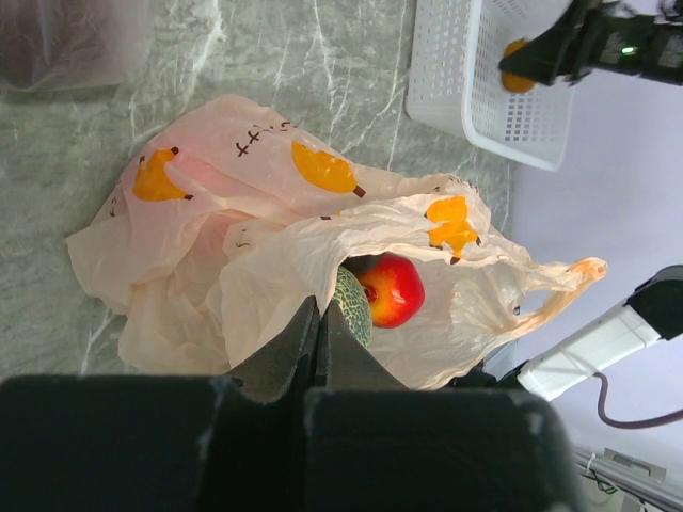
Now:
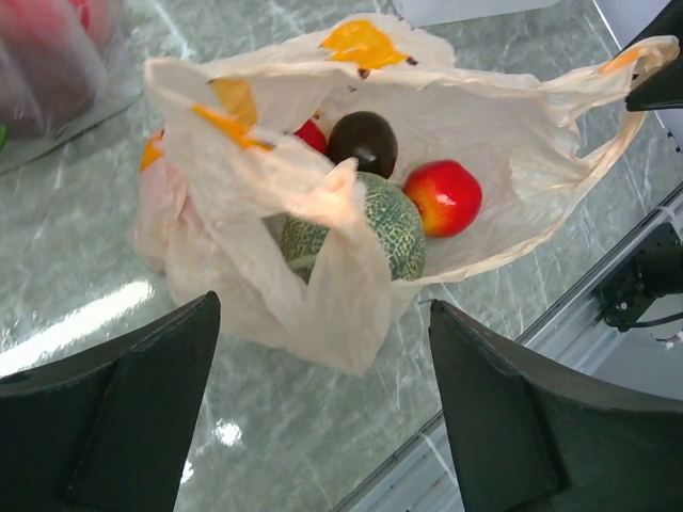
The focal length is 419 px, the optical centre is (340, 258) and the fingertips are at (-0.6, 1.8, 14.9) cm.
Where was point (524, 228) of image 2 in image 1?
[445, 349]
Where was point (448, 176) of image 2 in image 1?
[407, 276]
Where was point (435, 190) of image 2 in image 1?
[394, 284]
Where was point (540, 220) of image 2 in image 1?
[461, 348]
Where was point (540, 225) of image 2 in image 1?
[459, 353]
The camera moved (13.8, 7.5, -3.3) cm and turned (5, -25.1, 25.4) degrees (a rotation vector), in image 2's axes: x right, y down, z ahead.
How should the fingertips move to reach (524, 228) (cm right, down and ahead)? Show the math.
In image 1: (445, 349)
Lens distortion: small
With the camera's turn undone = (445, 349) rotated by (-5, 25.1, -25.4) degrees = (732, 299)
Parallax in x = 732 - 524 = 208 px
Pixels from centre = 732 - 340 = 392 px
Depth = (focal length * move right - pixels from centre * move ahead) / parallax = (419 * 13.8 - 392 * (-3.3)) / 208 = (5782.2 - (-1293.6)) / 208 = 7075.8 / 208 = 34.0 cm
Right of the camera ≈ 15.1 cm
Down from the camera ≈ -2.4 cm
From the fingertips = (right, down, depth) - fingertips = (15.1, -2.4, 34.0) - (-0.6, 1.8, 14.9) = (15.7, -4.2, 19.1) cm
Between the fingers? no
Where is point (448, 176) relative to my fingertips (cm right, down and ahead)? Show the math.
In image 1: (407, 276)
Lens distortion: small
With the camera's turn undone = (407, 276) rotated by (-5, 25.1, -25.4) degrees = (629, 236)
Parallax in x = 629 - 448 = 181 px
Pixels from centre = 629 - 340 = 289 px
Depth = (focal length * move right - pixels from centre * move ahead) / parallax = (419 * 13.8 - 289 * (-3.3)) / 181 = (5782.2 - (-953.7)) / 181 = 6735.9 / 181 = 37.2 cm
Right of the camera = (x - centre x) * depth / focal length = (448 - 340) * 37.2 / 419 = 9.6 cm
Down from the camera = (y - centre y) * depth / focal length = (176 - 258) * 37.2 / 419 = -7.3 cm
From the fingertips = (right, down, depth) - fingertips = (9.6, -7.3, 37.2) - (-0.6, 1.8, 14.9) = (10.2, -9.1, 22.3) cm
Between the fingers? no
